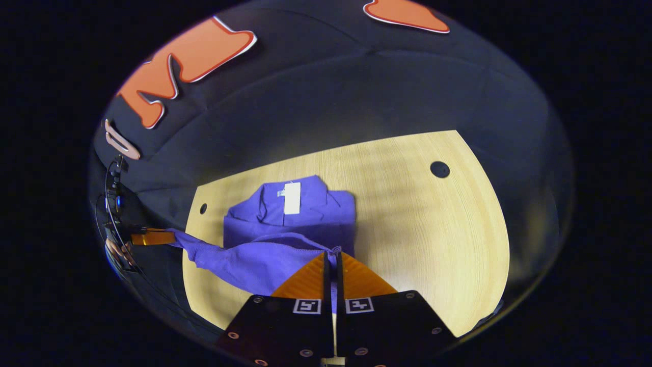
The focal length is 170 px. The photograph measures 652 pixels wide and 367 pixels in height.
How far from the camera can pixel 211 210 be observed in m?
0.52

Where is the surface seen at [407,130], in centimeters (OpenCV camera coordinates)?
(21.9, -17.6, 38.1)

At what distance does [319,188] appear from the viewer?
1.323 ft

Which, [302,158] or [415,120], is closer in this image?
[415,120]

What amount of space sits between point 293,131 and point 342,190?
7.84 inches

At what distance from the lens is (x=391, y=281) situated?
24.9cm

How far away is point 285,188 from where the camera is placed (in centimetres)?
44.0

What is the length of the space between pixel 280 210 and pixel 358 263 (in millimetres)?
326

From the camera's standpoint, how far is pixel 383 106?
0.950 feet

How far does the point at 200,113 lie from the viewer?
0.23 m

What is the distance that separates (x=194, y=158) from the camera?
15.27 inches

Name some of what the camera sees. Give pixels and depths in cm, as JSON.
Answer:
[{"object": "wooden table", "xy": [423, 234], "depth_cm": 28.2}, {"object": "purple garment", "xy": [290, 224], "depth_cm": 38.0}]

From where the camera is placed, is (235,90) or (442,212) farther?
(442,212)

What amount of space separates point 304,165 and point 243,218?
25.2 centimetres

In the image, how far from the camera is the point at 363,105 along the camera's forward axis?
0.29 meters

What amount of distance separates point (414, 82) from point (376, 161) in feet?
0.82

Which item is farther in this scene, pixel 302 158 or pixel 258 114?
pixel 302 158

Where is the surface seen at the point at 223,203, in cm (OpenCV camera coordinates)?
(-37.8, 6.4, 50.9)
